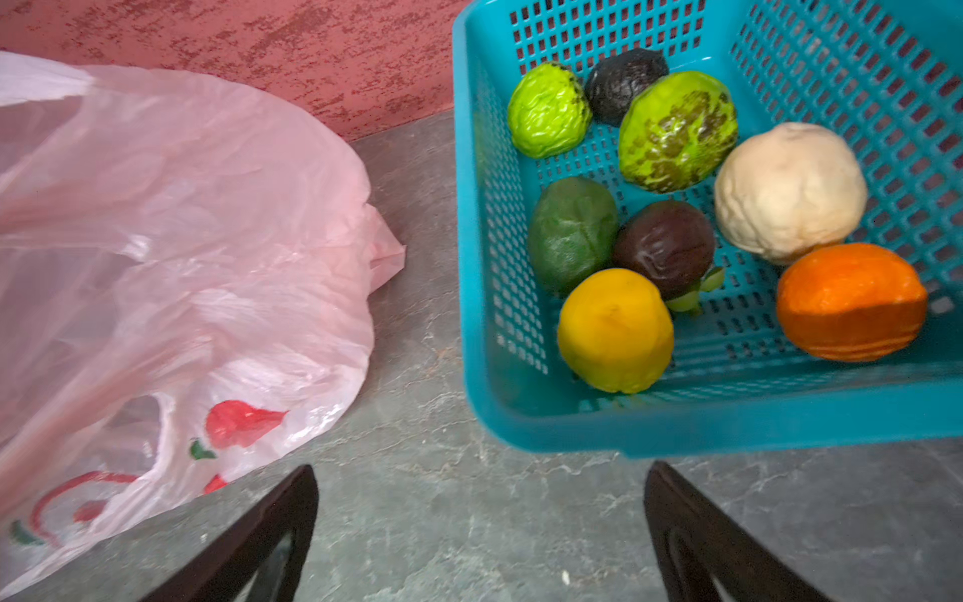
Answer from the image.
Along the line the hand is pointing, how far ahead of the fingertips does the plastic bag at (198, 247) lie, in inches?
About 3.5 in.
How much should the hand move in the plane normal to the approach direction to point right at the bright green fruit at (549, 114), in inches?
2.6 in right; 3.4 in up.
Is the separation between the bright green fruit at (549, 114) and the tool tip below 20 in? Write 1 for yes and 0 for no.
1
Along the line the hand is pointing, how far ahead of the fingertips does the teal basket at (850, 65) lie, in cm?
About 17.9 cm.
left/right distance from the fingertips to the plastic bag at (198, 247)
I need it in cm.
12.8 cm left.
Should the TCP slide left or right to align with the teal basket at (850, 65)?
Right.
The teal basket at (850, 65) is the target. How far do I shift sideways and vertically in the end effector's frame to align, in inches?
9.2 in right; 4.4 in up.
